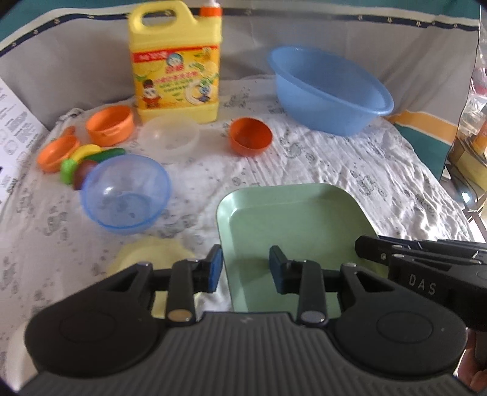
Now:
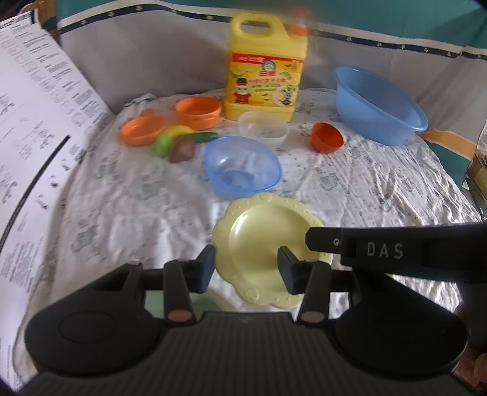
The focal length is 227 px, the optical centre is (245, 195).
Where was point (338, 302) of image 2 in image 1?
hidden
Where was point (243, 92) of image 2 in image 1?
[151, 95]
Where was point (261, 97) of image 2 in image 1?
[172, 98]
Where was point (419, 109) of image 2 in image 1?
[384, 89]
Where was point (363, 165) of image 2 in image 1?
[303, 167]
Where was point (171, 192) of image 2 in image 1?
[69, 226]
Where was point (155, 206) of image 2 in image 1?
[55, 242]
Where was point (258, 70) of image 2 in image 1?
[163, 67]
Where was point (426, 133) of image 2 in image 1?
[395, 116]
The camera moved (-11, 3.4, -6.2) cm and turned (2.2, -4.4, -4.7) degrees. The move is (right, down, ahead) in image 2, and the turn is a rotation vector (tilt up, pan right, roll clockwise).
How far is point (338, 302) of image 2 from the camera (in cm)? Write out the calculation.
Same point in image 1: hidden, so can't triangulate
Depth ≈ 21.2 cm
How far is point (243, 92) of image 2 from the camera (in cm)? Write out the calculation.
Same point in image 1: (151, 95)
Lens distortion: too large to triangulate
Depth ≈ 40.1 cm
